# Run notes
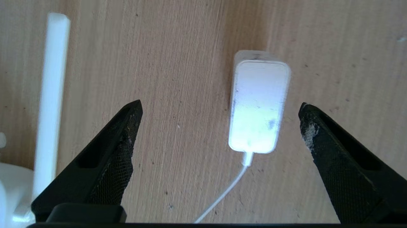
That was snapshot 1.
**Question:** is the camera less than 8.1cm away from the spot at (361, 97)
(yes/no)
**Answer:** No

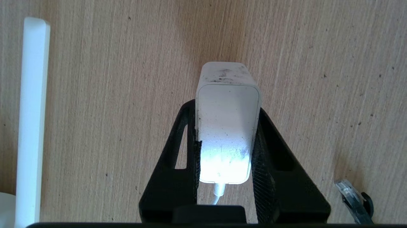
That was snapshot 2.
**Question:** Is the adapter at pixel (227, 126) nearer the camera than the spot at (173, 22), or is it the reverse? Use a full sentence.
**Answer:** Of the adapter at pixel (227, 126) and the spot at (173, 22), nearest the camera position is the adapter at pixel (227, 126).

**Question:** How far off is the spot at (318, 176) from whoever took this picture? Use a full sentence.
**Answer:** The spot at (318, 176) has a depth from the camera of 16.9cm.

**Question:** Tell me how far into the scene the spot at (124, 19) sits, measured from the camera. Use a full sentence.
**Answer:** From the lens, the spot at (124, 19) is about 16.3cm away.

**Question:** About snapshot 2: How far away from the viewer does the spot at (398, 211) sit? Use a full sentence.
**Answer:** The depth at the spot at (398, 211) is 16.3cm.

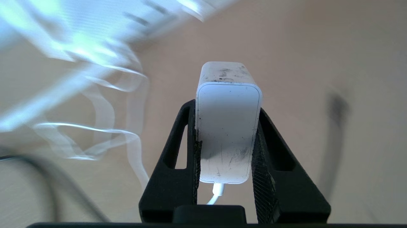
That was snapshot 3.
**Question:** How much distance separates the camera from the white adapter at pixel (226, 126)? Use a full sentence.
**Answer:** The white adapter at pixel (226, 126) lies at roughly 9.9cm from the camera.

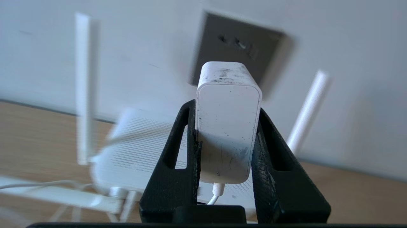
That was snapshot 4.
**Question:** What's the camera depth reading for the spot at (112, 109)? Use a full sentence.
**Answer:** The depth at the spot at (112, 109) is 31.9cm.

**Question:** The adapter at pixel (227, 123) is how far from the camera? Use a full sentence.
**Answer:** Looking through the camera, the adapter at pixel (227, 123) is about 9.7cm away.

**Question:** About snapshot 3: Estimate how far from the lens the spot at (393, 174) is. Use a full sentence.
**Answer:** The spot at (393, 174) appears at a camera distance of 26.1cm.

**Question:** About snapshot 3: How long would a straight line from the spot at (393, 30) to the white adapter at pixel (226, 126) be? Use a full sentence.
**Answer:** The vector from the spot at (393, 30) to the white adapter at pixel (226, 126) has a length of 39.6cm.

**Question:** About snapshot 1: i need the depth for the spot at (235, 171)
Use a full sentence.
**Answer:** From where the picture was taken, the spot at (235, 171) is about 20.4cm away.

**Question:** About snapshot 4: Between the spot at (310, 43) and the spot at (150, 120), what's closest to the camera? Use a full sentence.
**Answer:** Between the spot at (310, 43) and the spot at (150, 120), the lens is nearest to the spot at (310, 43).

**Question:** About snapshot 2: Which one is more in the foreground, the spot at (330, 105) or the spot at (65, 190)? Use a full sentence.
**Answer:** Between the spot at (330, 105) and the spot at (65, 190), the one that comes first in depth is the spot at (330, 105).

